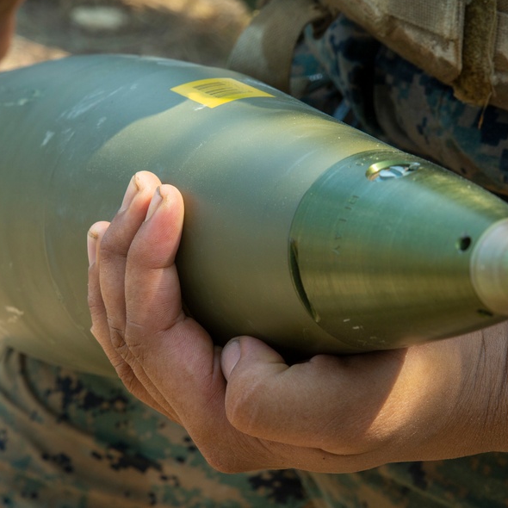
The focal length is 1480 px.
**What's the distance from my viewpoint to the green cylindrical object at x=241, y=185? Reply in plain English.**
38.7 in.

**depth from camera for the yellow label on shell
Reply in plain English.**
It's about 43.2 in away.

**How far is the yellow label on shell at x=218, y=91 located from the green cylindrical object at x=241, y=185? Reply in plain English.**
~5.4 in

**Point x=411, y=374 or point x=363, y=63: which one is farther away from the camera? Reply in plain English.**
Point x=363, y=63, by depth.

**Tell me the distance from the camera to point x=6, y=266. Reply in plain English.**
Around 46.4 in.

**What depth does the camera see point x=495, y=372 at? Reply in plain English.**
Approximately 39.2 in.

**Point x=495, y=372 to point x=411, y=374, how far? Reply in plain English.**
Roughly 2.6 in in a straight line.

